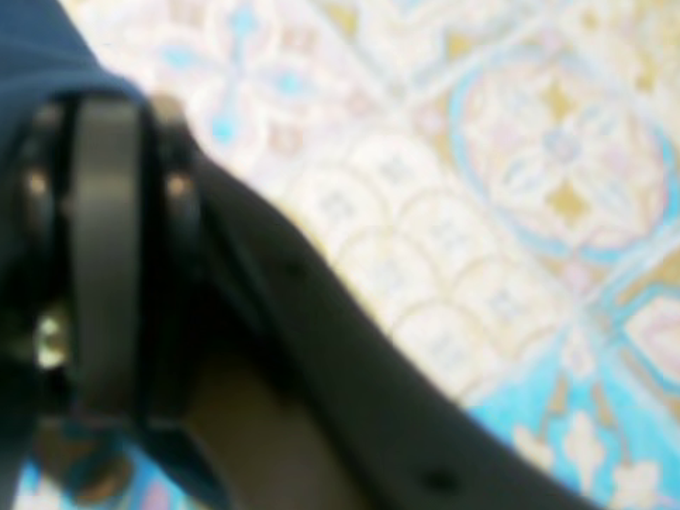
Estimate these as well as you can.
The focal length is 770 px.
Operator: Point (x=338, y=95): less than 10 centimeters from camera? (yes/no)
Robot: No
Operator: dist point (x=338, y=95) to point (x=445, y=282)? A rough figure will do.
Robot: About 8 centimeters
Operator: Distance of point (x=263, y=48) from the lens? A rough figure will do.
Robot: About 29 centimeters
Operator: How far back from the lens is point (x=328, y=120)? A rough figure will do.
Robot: About 29 centimeters
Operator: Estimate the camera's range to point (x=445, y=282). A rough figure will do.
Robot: About 28 centimeters
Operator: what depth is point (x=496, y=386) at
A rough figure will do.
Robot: About 27 centimeters
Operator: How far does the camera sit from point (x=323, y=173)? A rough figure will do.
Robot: About 28 centimeters
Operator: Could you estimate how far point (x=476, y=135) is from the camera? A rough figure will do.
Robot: About 31 centimeters
